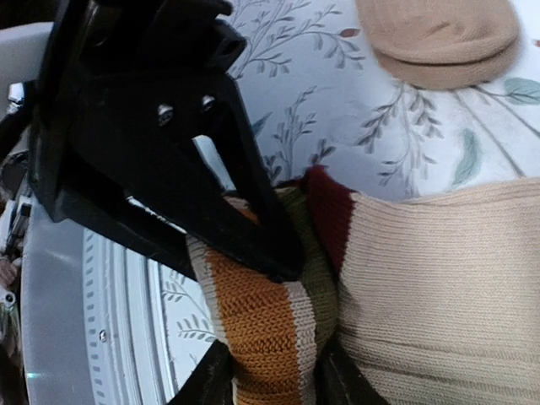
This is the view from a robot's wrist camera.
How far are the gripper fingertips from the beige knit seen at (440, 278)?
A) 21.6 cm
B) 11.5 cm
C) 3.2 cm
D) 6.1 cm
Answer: D)
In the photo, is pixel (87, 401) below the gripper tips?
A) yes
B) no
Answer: A)
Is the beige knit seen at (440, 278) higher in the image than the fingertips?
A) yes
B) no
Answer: A)
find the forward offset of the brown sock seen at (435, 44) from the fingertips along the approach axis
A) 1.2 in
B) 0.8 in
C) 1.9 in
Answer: C)
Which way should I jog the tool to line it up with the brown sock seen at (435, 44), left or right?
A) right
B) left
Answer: A)
